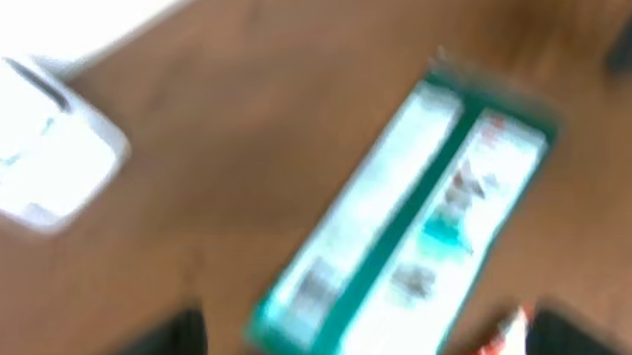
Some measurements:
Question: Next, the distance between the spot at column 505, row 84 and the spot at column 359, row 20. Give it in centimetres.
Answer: 16.8

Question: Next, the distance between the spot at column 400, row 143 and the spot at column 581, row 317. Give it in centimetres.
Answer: 20.7

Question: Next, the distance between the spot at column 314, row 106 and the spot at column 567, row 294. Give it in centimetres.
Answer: 28.1

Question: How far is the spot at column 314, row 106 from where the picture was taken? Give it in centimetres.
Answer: 45.3

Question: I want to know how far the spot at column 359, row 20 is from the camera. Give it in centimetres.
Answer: 48.8

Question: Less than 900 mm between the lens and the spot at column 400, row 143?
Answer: yes

